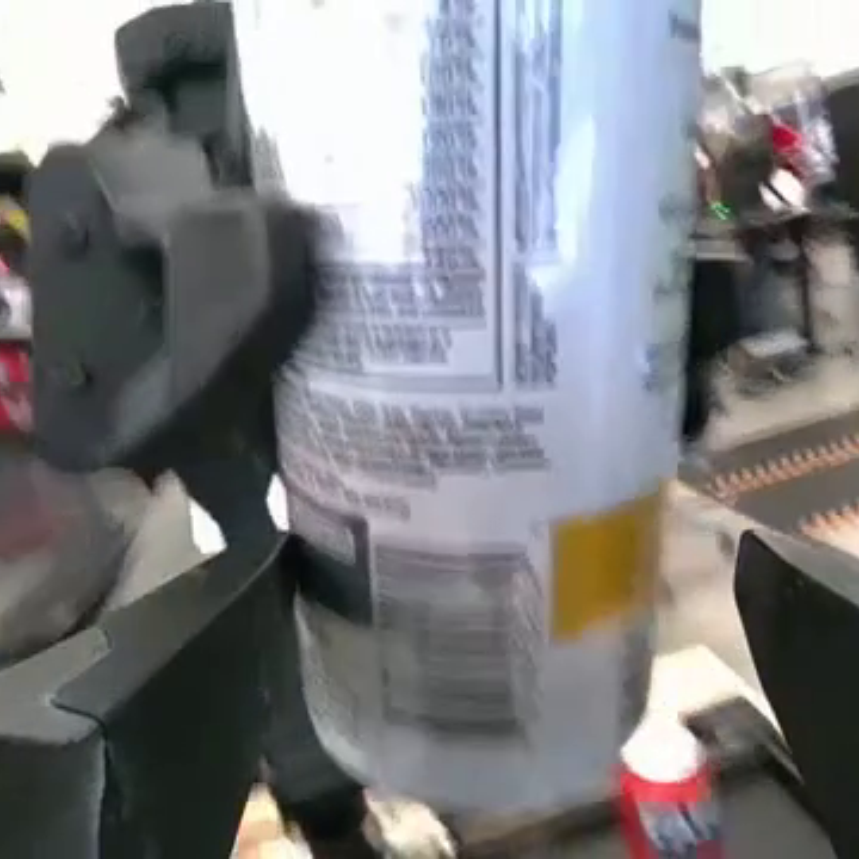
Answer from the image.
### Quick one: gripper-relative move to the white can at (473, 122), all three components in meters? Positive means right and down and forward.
(-0.007, -0.058, -0.010)

